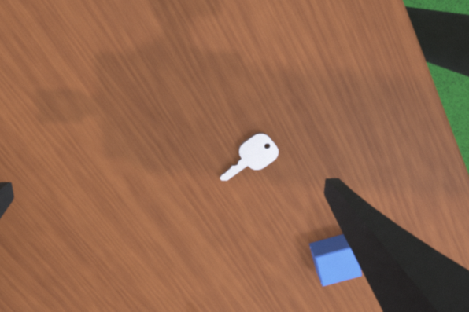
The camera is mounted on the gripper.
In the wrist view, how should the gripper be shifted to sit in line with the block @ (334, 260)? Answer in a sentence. I'd say 4.1 inches to the right and 4.6 inches down.
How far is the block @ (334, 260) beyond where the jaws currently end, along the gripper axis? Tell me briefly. 4.3 inches from the fingertips.
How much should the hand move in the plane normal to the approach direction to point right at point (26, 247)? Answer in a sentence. Translate 4.5 inches to the left and 4.4 inches down.
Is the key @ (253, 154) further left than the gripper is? No.
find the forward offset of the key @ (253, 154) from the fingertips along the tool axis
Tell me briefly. Roughly 4.7 inches ahead of the tips.
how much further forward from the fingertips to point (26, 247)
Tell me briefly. 4.8 inches forward.
